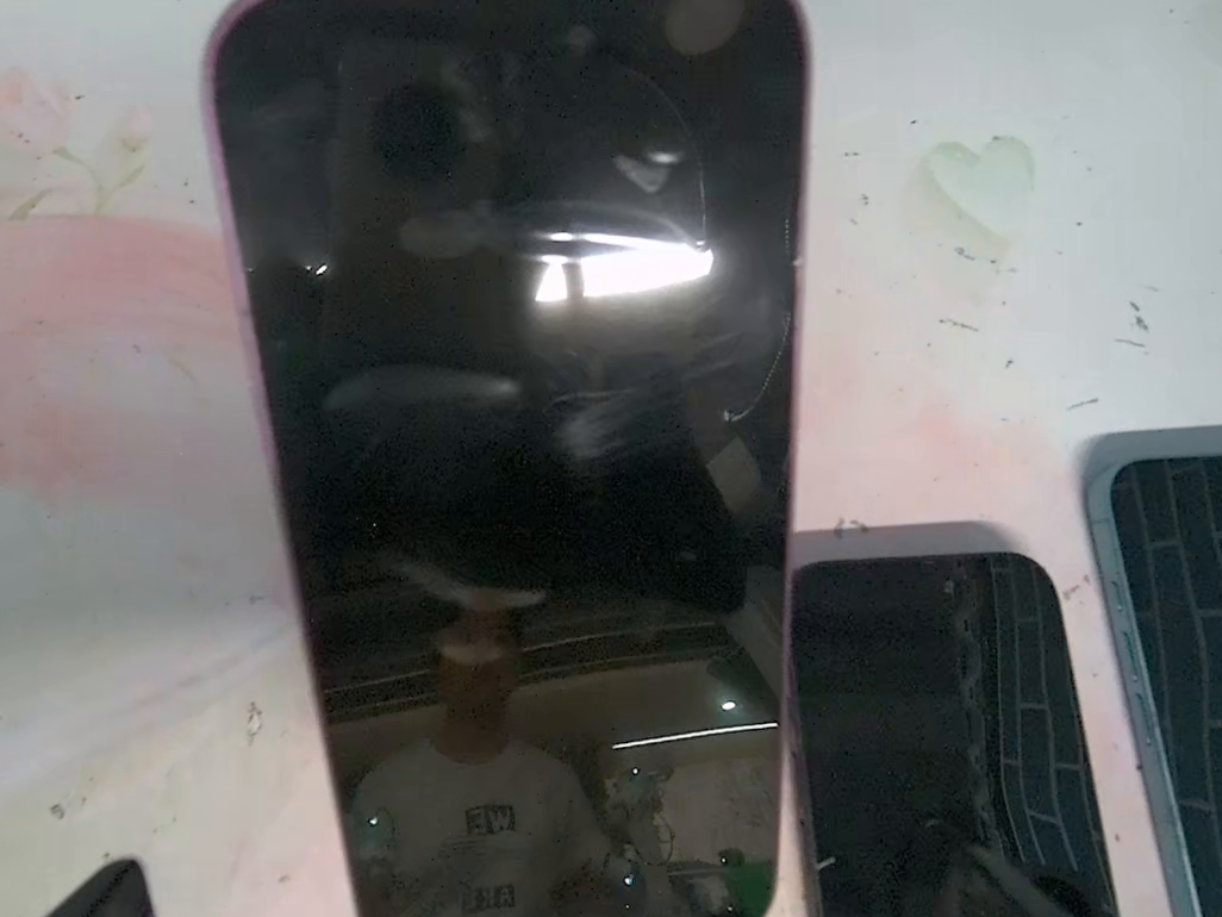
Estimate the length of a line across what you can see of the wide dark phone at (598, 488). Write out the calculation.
Actual size ≈ 6.8 cm
Edges: (281, 510), (786, 476)
Size in the image = √((786 - 281)² + (510 - 476)²) = 506 px
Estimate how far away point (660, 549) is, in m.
0.112
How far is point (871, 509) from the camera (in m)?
0.220
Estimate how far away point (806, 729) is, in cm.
19.9
